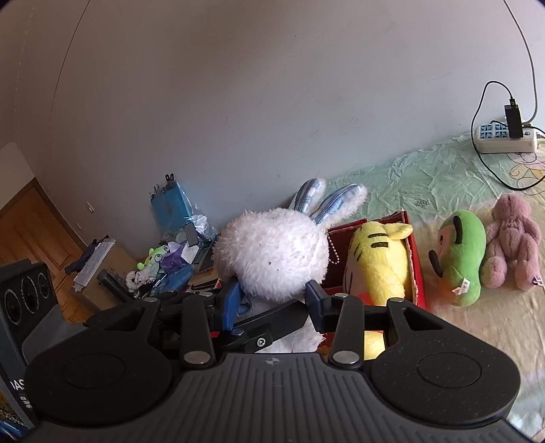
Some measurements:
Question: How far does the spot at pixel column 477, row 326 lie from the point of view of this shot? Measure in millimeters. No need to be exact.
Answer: 218 millimeters.

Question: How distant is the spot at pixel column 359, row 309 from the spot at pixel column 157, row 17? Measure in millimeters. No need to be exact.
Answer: 923 millimeters.

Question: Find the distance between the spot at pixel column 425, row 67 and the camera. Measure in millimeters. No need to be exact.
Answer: 460 millimeters.

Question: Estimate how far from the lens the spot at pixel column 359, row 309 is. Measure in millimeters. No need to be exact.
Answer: 83 millimeters.

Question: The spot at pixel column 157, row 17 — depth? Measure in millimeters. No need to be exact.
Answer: 554 millimeters.

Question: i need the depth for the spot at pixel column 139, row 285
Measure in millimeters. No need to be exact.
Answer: 994 millimeters.

